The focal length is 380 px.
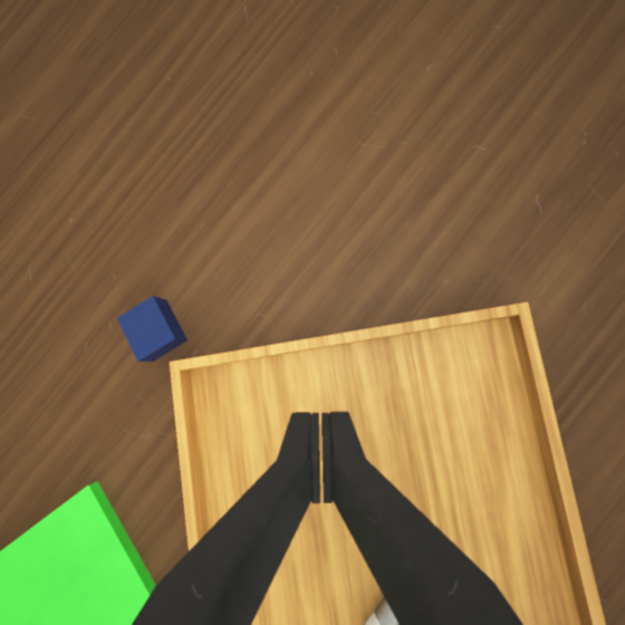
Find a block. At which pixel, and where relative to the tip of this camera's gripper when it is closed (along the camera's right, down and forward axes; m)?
[152,329], offset (-0.105, -0.026, 0.128)

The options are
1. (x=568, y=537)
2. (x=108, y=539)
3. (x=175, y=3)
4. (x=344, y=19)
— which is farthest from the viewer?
(x=175, y=3)

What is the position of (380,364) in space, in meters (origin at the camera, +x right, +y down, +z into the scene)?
(0.042, 0.032, 0.240)

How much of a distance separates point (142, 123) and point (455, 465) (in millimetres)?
320

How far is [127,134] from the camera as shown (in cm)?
28.8

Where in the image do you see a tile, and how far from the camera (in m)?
(74, 568), 0.244 m

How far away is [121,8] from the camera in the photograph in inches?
11.93

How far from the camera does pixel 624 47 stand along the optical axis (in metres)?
0.25

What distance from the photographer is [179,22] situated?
29.4 centimetres

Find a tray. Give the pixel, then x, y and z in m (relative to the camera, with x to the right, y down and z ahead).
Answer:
[422, 433], at (0.066, 0.073, 0.232)

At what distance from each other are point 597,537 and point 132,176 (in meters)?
0.38

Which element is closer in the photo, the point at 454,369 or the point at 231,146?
the point at 454,369

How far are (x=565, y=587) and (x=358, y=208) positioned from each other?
0.25 meters

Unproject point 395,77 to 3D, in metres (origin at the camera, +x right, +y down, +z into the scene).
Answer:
(0.057, -0.162, 0.266)

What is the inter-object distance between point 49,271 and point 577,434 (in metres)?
0.37

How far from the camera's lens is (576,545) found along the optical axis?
201mm

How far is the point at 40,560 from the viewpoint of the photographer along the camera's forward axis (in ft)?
0.81

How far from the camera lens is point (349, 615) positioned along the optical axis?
0.738 ft

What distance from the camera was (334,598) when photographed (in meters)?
0.23

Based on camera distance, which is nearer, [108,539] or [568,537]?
[568,537]
